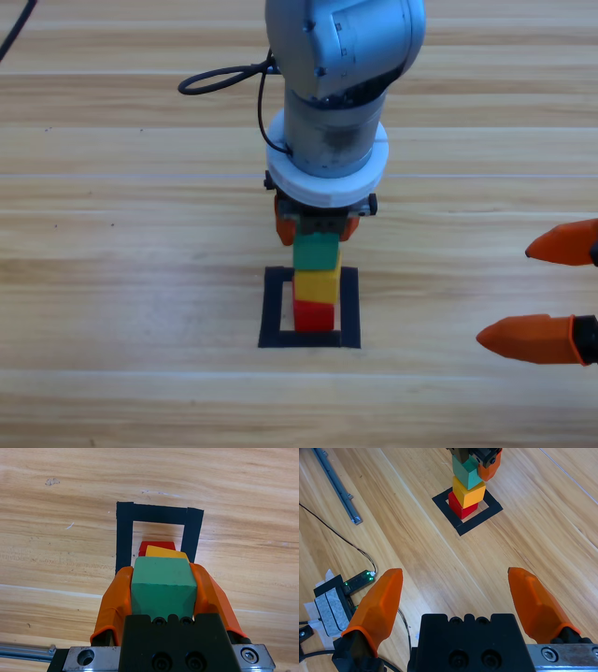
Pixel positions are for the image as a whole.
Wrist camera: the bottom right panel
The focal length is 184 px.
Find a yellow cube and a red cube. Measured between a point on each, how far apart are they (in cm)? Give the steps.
Yellow cube: at (469, 492), depth ≈ 28.0 cm
Red cube: at (460, 509), depth ≈ 32.3 cm
Offset across the image ≈ 1.6 cm
Depth offset = 32.3 - 28.0 = 4.3 cm
Distance = √(offset across the image² + depth offset²) = √(1.6² + 4.3²) = 4.6 cm
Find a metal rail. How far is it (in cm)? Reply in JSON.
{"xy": [336, 487], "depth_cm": 37.5}
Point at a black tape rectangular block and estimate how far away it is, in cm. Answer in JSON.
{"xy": [474, 522], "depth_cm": 35.4}
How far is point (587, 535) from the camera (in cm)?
33.5
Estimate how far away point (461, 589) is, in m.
0.323
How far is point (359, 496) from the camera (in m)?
0.382
